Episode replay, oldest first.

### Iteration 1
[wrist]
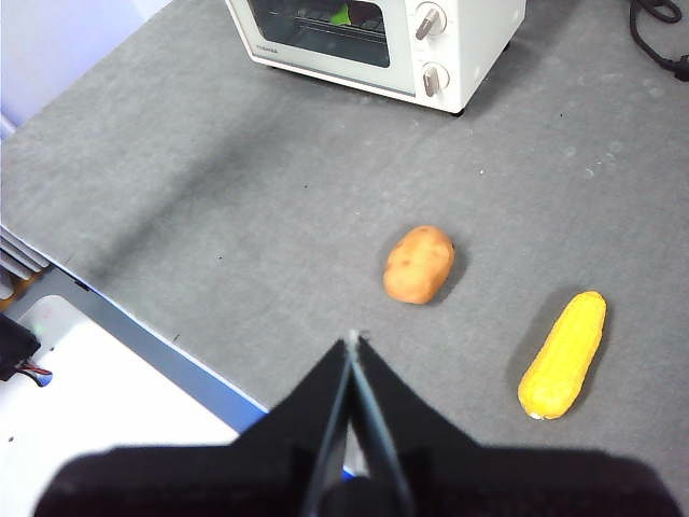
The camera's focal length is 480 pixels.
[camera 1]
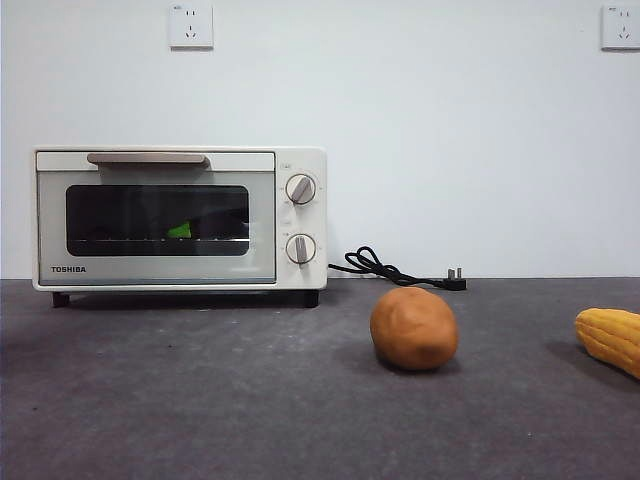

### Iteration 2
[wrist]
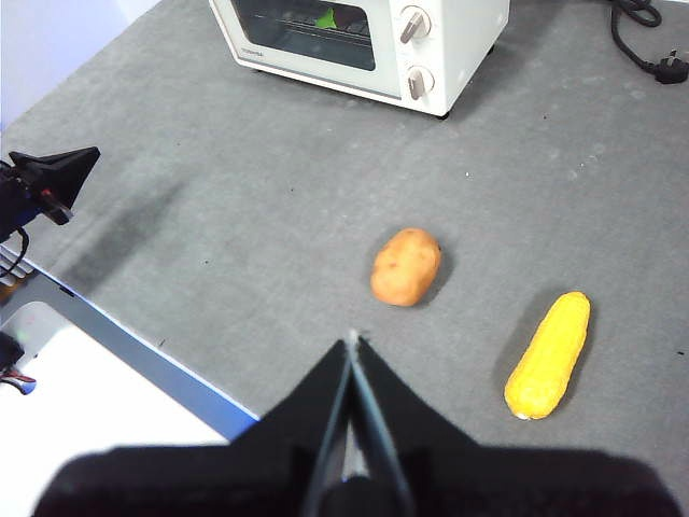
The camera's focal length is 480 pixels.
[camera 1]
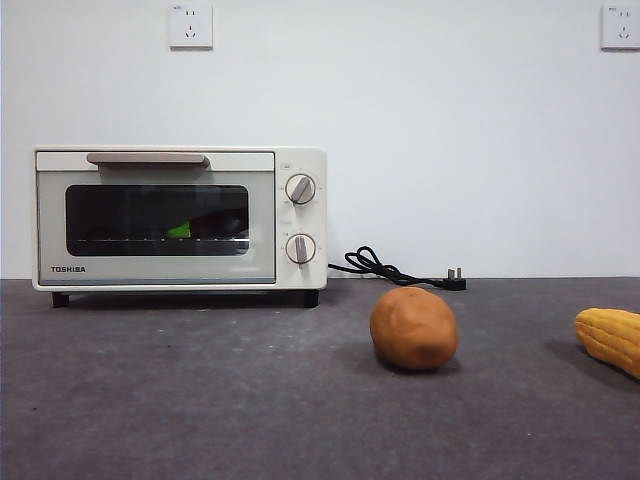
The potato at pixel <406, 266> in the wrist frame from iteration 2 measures 0.061 m across.
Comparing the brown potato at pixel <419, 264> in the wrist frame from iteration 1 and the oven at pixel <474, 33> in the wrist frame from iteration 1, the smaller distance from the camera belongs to the brown potato.
